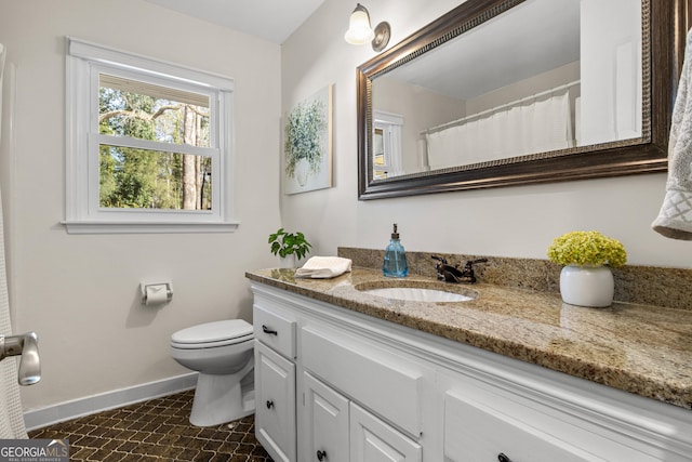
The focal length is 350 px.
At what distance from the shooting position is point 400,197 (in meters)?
1.68

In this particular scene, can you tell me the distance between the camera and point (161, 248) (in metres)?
2.26

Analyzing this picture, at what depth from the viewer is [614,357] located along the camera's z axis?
1.76 feet

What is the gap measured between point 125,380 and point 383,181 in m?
1.99

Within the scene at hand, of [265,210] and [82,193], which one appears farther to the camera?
[265,210]

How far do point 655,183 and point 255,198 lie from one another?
7.48ft

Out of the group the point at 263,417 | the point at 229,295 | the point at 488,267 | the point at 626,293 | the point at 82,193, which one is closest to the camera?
the point at 626,293

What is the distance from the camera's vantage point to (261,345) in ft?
5.36

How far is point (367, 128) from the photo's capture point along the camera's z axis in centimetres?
184

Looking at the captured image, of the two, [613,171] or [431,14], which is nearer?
[613,171]

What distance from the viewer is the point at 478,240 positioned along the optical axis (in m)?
1.35

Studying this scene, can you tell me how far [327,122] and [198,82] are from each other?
0.98 metres

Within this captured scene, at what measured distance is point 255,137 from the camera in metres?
2.62

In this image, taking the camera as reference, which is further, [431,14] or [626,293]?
[431,14]

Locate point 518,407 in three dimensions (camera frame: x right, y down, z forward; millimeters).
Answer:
(316, 323, 636)

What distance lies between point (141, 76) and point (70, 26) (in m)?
0.40

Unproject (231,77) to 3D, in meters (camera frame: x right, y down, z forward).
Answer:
(-0.82, -1.11, 2.51)

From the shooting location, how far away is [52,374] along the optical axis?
1939mm

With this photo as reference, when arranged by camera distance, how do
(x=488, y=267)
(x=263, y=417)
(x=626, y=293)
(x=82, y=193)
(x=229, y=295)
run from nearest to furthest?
1. (x=626, y=293)
2. (x=488, y=267)
3. (x=263, y=417)
4. (x=82, y=193)
5. (x=229, y=295)

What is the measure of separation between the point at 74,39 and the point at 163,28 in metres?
0.52

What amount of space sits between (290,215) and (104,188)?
46.8 inches

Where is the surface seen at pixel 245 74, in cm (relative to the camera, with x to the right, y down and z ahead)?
(-74, -117, 258)

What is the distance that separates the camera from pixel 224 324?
2125 millimetres
